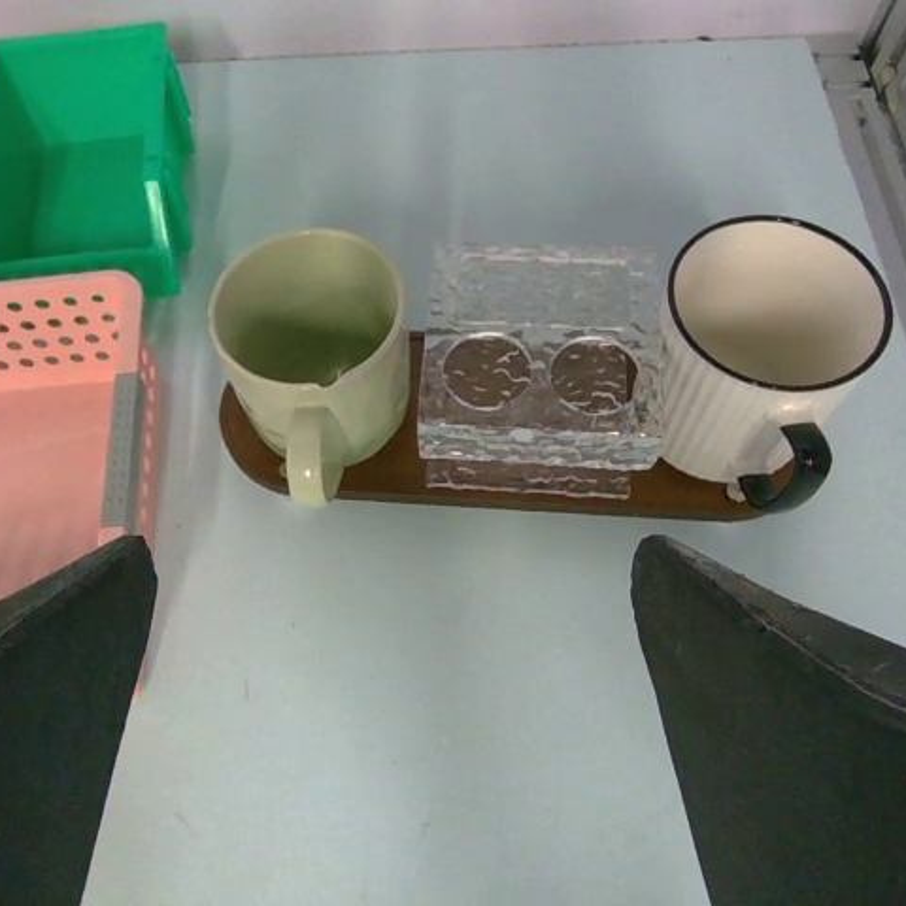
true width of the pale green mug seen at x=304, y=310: 3.2 inches
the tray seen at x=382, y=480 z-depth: 16.1 inches
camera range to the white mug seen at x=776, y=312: 14.4 inches
